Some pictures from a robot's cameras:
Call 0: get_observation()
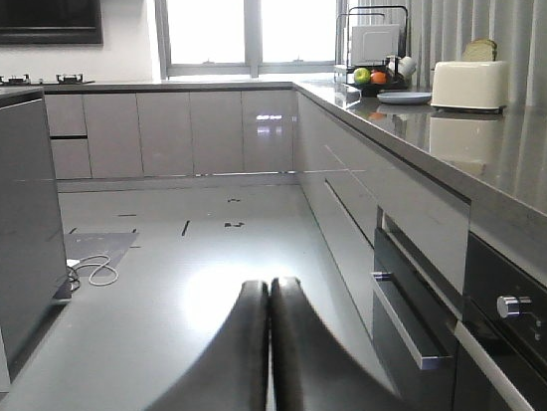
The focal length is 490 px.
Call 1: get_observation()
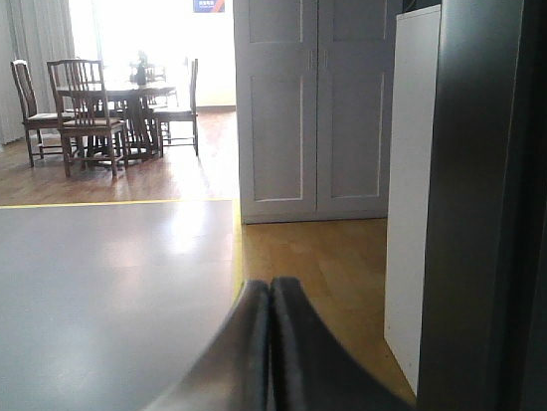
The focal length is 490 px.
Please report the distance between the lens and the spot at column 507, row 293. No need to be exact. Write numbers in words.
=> Thirty-five centimetres.
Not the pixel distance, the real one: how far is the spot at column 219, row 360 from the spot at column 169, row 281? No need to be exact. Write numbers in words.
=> Two hundred thirty-four centimetres.
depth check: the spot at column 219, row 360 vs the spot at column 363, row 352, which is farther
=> The spot at column 363, row 352.
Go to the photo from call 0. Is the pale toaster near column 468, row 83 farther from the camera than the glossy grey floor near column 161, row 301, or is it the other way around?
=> The glossy grey floor.
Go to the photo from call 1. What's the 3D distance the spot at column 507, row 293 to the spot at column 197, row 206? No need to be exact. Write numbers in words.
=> Three hundred twenty centimetres.
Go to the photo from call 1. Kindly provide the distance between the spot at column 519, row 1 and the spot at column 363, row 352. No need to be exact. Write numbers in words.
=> One hundred sixty centimetres.
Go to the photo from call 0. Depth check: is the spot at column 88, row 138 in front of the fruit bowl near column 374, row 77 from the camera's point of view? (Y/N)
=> N.
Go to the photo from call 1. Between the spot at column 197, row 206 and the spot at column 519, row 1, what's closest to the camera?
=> The spot at column 519, row 1.
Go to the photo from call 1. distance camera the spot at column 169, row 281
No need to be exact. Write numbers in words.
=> Two hundred thirty-four centimetres.
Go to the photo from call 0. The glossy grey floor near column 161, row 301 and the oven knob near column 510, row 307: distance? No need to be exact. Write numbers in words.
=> One hundred sixty-two centimetres.
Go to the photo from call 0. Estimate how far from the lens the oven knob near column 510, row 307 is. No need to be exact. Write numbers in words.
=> Seventy-two centimetres.
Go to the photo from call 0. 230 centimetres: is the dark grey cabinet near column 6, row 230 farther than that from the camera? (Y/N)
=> N.
